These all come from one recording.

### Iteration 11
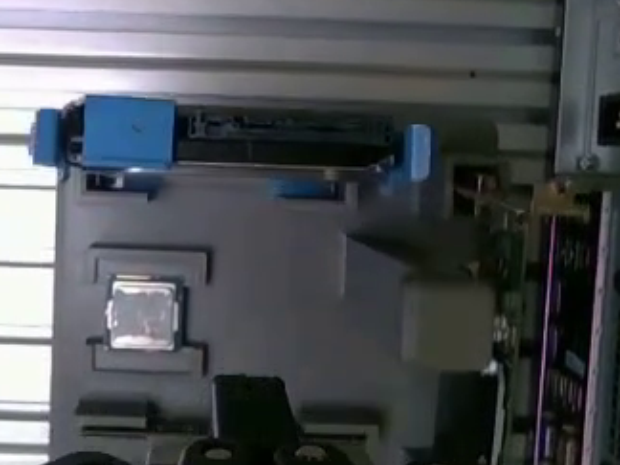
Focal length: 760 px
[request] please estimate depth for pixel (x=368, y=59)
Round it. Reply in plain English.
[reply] Estimated at 38 cm.
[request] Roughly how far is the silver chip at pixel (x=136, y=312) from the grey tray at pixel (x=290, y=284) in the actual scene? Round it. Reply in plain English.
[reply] Somewhere around 8 cm.

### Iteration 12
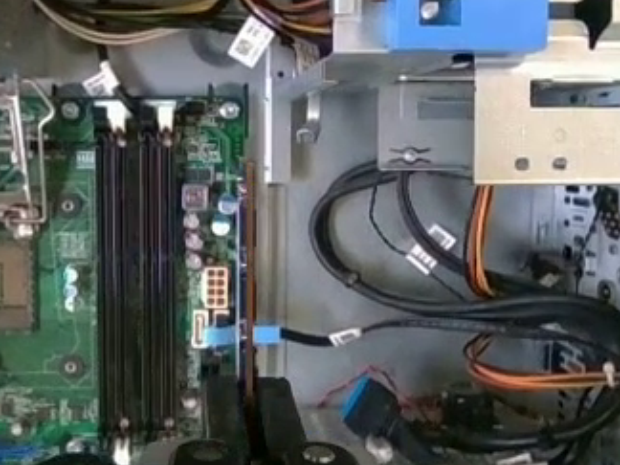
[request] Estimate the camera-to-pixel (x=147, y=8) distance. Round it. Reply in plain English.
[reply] Depth: 33 cm.
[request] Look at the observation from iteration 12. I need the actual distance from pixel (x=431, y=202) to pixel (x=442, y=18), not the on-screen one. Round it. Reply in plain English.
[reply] Roughly 18 cm.
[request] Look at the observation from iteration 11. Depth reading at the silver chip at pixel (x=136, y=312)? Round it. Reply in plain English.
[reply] That's 36 cm.
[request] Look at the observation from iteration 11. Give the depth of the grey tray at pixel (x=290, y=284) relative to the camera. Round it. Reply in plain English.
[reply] I'd estimate 38 cm.
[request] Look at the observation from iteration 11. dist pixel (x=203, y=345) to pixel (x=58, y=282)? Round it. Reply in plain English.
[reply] Close to 8 cm.
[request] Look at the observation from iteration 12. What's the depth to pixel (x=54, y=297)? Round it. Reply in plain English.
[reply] The camera is 34 cm from pixel (x=54, y=297).
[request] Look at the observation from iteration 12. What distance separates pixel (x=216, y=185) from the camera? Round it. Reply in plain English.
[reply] 34 cm, roughly.
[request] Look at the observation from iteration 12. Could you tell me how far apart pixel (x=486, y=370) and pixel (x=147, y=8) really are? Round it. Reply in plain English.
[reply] ~22 cm
